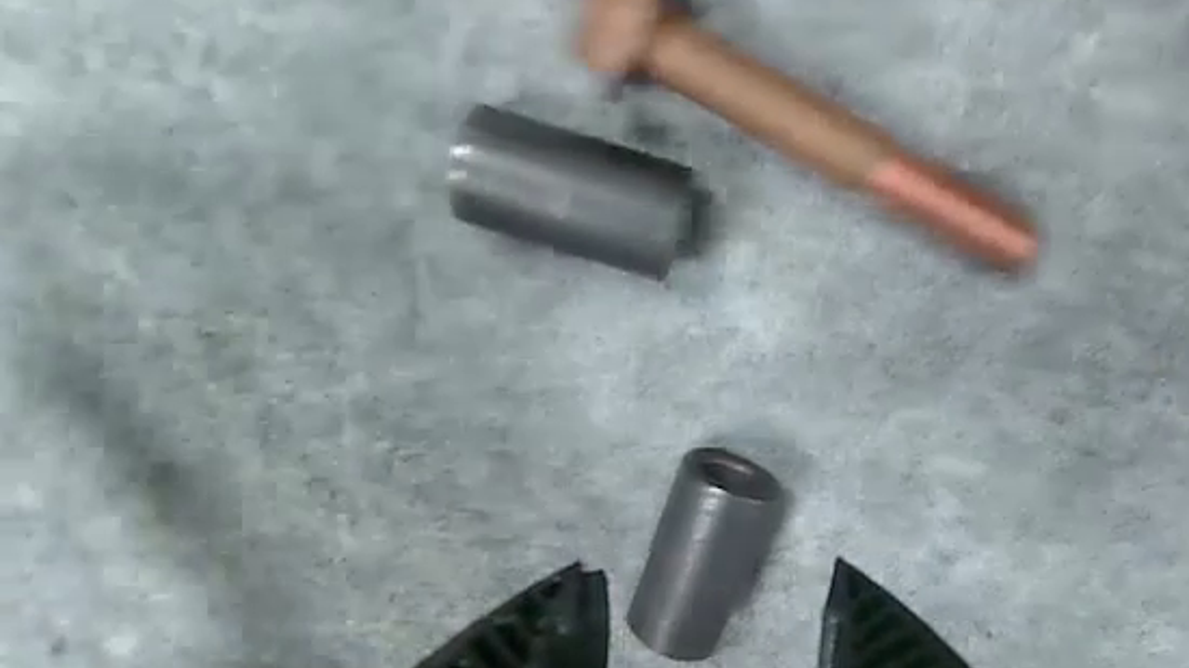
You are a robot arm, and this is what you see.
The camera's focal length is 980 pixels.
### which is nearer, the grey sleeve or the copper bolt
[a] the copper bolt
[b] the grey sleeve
a

